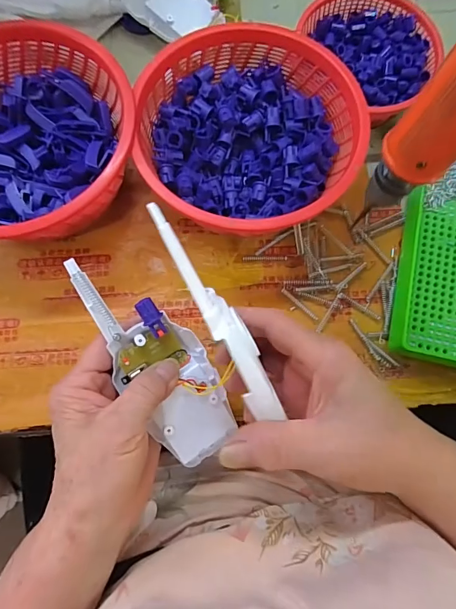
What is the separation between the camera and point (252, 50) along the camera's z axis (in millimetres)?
339

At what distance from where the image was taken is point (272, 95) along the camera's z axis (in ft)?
1.105

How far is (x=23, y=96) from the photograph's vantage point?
1.093 feet

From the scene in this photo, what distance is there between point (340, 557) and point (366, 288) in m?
0.208

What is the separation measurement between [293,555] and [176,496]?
0.102 m

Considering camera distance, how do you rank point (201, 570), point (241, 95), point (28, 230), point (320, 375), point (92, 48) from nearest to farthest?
point (320, 375) < point (201, 570) < point (28, 230) < point (92, 48) < point (241, 95)

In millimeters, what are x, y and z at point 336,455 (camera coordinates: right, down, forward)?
(56, 78, 203)

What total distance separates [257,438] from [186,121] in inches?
10.24

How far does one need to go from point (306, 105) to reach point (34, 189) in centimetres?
23.7

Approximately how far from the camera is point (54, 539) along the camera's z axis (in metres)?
0.215

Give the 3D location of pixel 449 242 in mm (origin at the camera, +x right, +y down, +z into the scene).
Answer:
(198, -56, 350)

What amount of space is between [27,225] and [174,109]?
0.155 metres

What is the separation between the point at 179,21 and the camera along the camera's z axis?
14.84 inches

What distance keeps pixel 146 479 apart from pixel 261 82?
33.0cm

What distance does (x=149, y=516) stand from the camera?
30.0 cm

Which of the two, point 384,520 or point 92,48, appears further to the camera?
point 92,48

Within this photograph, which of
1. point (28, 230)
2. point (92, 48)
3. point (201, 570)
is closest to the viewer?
point (201, 570)

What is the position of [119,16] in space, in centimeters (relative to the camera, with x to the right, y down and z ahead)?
(-11.0, -29.1, 39.6)

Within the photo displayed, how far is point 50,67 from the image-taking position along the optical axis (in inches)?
13.43

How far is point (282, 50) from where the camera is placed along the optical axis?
1.091 feet

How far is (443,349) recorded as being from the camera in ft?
1.075

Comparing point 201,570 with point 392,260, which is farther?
point 392,260

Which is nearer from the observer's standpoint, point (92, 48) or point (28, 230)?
point (28, 230)
